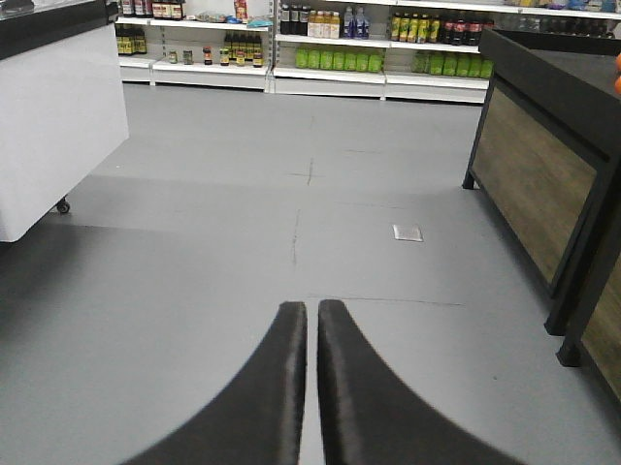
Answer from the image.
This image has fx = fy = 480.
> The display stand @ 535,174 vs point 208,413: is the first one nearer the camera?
no
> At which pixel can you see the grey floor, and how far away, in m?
243,193, 2.29 m
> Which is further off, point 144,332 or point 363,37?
Point 363,37 is further.
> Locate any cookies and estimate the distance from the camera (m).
I don't see any cookies in this image.
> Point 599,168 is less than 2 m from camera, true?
yes
